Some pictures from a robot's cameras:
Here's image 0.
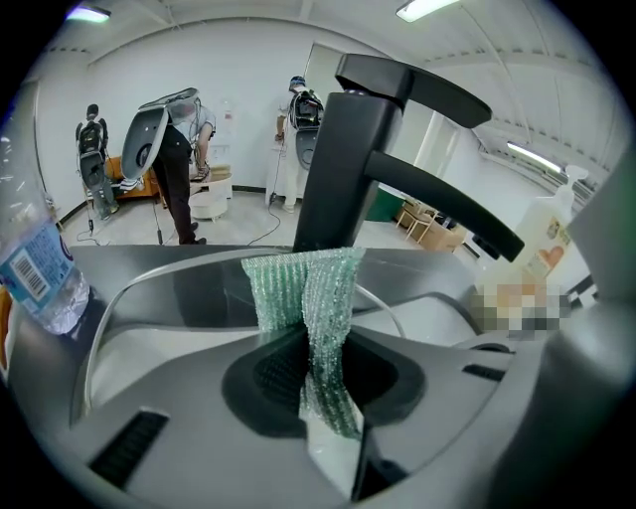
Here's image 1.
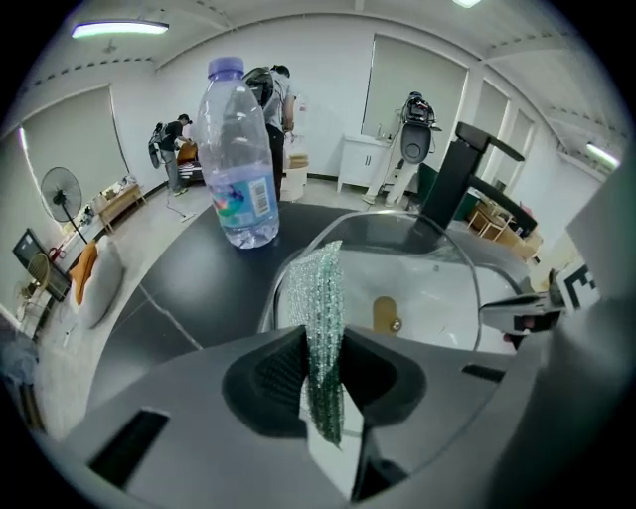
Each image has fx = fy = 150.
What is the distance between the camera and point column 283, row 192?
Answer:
Estimated at 167.0 cm.
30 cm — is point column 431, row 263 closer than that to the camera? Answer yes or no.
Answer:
Yes.
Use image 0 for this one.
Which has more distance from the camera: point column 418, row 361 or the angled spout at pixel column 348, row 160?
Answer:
It would be the angled spout at pixel column 348, row 160.
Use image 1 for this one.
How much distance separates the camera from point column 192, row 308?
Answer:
That's 12.2 cm.
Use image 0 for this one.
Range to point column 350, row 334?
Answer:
It's about 8.0 cm away.
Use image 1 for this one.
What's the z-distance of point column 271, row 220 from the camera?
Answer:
Close to 16.4 cm.
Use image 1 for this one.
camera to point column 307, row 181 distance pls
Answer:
230.7 cm, roughly.
